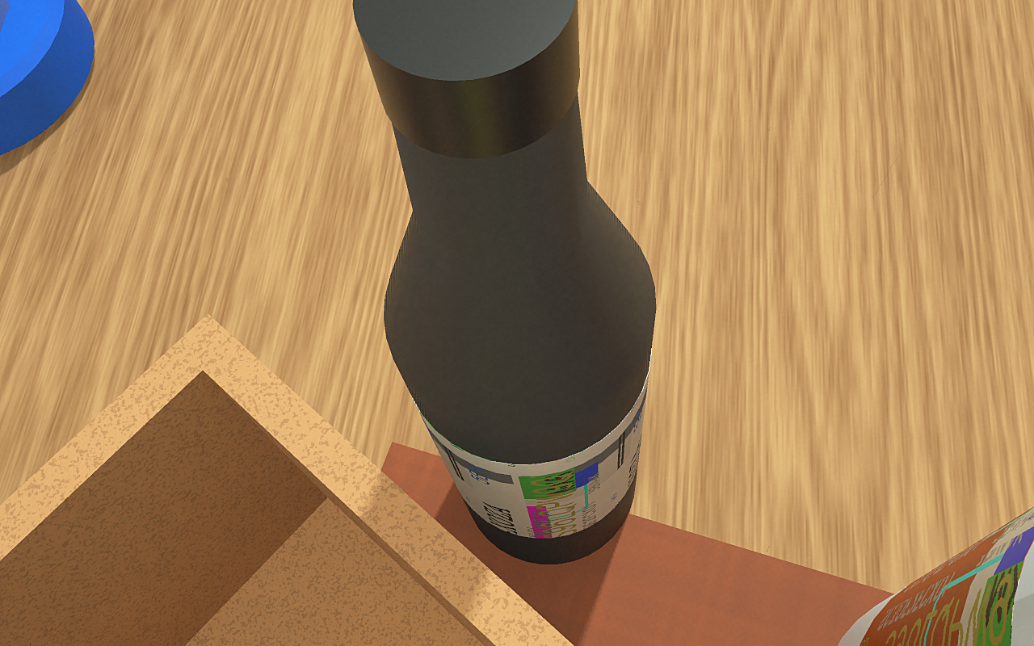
| the bottle seen at (511, 272) depth (centimeters) | 16.6 |
| depth order the surface at (588, 299) vs the surface at (399, 392) - farther | surface at (399, 392) |
| sensor-to-surface at (180, 446) distance (centimeters) | 24.3 |
| less depth (the surface at (170, 610) vs the surface at (599, 320)) | surface at (599, 320) |
